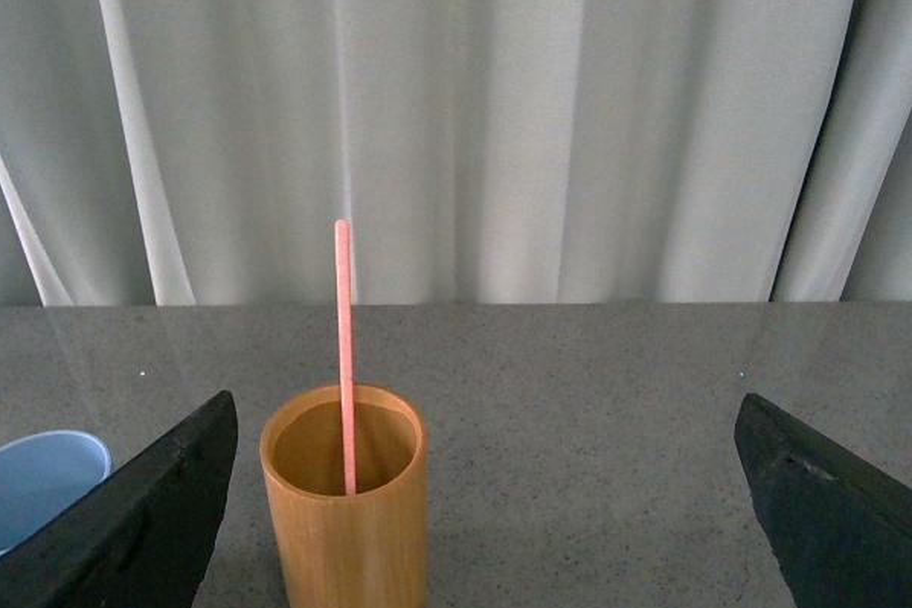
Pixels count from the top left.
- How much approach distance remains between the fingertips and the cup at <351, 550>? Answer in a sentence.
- The approach depth from the fingertips to the cup at <351, 550> is about 10.2 cm.
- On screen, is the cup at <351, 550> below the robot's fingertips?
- Yes.
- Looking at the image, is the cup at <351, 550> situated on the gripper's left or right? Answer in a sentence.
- The cup at <351, 550> is positioned to the gripper's left.
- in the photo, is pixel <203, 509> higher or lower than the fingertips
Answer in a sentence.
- Pixel <203, 509> is lower in the photo.
